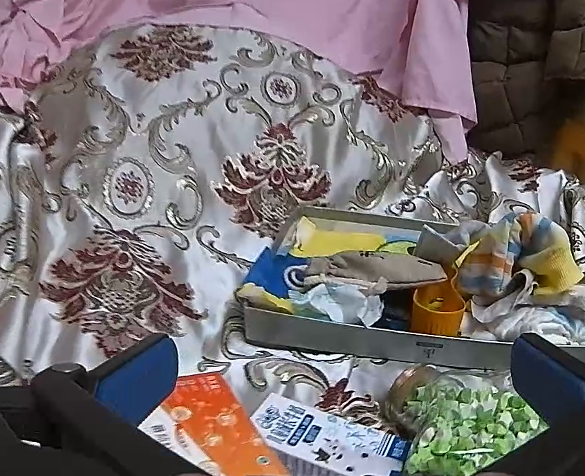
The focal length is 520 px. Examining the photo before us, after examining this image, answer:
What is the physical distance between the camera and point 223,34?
814 mm

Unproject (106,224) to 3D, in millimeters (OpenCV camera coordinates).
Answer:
(-208, -13, 554)

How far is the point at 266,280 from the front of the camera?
517 mm

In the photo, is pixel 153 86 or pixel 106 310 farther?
pixel 153 86

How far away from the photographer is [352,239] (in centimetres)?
65.3

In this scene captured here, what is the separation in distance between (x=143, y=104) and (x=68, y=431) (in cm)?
65.4

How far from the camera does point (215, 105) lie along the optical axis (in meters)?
0.71

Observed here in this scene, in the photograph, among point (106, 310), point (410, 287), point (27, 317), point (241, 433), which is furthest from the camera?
point (410, 287)

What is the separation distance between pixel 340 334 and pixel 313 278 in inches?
2.47

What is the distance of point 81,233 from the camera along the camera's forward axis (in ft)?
1.71

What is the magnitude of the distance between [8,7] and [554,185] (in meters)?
1.13

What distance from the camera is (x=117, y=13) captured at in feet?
3.26

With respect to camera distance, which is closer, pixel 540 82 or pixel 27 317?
pixel 27 317

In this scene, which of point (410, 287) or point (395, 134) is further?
point (395, 134)

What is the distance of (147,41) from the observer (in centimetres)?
78.4

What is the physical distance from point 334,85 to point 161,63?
27.4 cm

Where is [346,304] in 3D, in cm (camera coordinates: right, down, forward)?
(4.8, 6.0, 46.3)

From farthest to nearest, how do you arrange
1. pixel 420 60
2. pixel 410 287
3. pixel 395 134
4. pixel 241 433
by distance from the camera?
pixel 420 60 → pixel 395 134 → pixel 410 287 → pixel 241 433

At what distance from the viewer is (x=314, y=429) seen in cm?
34.5

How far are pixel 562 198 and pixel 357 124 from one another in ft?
1.06

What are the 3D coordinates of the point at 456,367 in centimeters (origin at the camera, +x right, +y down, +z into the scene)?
(14.1, 11.3, 42.5)

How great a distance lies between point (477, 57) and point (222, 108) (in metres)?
0.51

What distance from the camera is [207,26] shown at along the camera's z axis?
827mm
